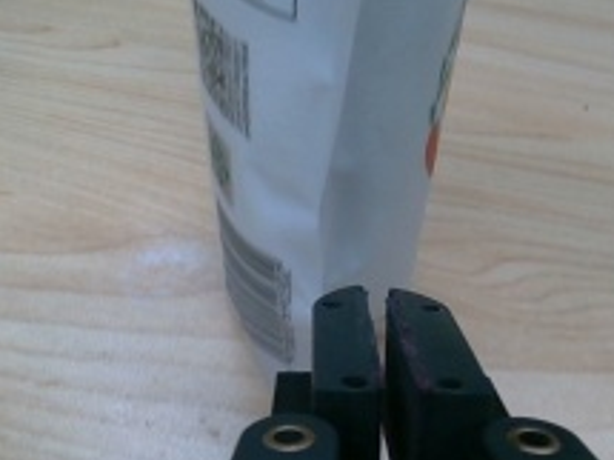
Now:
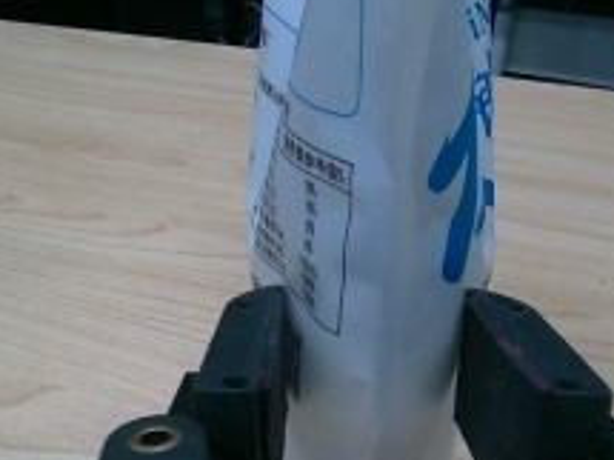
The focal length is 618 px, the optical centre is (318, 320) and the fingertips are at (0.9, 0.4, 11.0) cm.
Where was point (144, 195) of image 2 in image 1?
[96, 10]
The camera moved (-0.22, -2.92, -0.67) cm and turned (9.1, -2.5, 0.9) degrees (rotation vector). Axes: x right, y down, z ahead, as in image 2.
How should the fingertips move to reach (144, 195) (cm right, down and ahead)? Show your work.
In image 1: (96, 10)
Lens distortion: small
Corrected for the turn = (96, 10) rotated by (-9.1, 2.5, -0.9) degrees = (135, 131)
Parallax in y = 131 - 195 = -64 px
Pixels from centre = 131 - 320 = -189 px
Depth = (focal length · move down - pixels from centre · move ahead) / parallax = (618 · (-2.92) - (-189) · (-0.67)) / (-64) = (-1804.56 - 126.63) / (-64) = -1931.19 / (-64) = 30.2 cm
Right of the camera = (x - centre x) · depth / focal length = (144 - 318) · 30.2 / 618 = -8.5 cm
Down from the camera = (y - centre y) · depth / focal length = (195 - 320) · 30.2 / 618 = -6.1 cm
From the fingertips = (right, down, depth) - fingertips = (-8.5, -6.1, 30.2) - (0.9, 0.4, 11.0) = (-9.4, -6.5, 19.2) cm
Is that point where the fingertips would close? no
